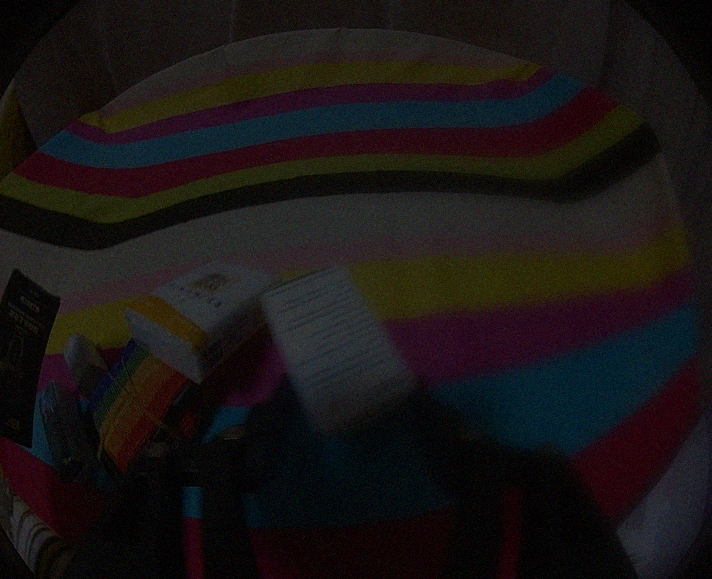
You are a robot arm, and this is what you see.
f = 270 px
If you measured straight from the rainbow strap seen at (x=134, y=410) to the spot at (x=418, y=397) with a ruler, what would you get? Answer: 126 mm
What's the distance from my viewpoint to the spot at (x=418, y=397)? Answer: 97 mm
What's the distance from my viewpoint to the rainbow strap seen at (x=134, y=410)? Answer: 90 mm
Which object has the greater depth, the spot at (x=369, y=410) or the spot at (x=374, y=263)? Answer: The spot at (x=374, y=263)
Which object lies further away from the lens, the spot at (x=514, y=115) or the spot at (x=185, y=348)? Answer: The spot at (x=514, y=115)
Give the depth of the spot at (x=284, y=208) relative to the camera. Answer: 213 mm
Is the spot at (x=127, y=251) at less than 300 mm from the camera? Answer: Yes
